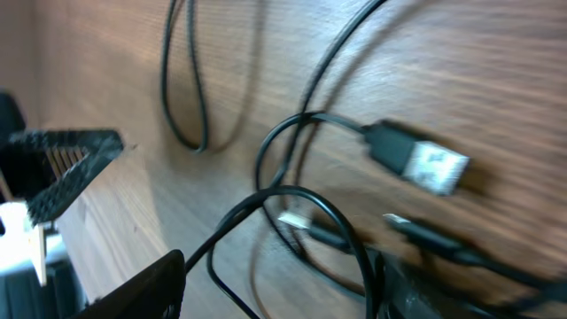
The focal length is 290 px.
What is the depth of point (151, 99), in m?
0.23
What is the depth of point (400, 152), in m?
0.09
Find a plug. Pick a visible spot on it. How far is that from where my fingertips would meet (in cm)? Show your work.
Where the fingertips would meet: pixel (280, 264), depth ≈ 9.5 cm
Plug: pixel (416, 159), depth ≈ 8.7 cm
Forward = object depth − fingertip depth = 8.7 − 9.5 = -0.8 cm
Right of the fingertips ≈ 4.2 cm
Down from the fingertips ≈ -3.5 cm
Distance = √(forward² + right² + down²) = √((-0.8)² + 4.2² + (-3.5)²) = 5.5 cm
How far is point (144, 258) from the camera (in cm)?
27.4
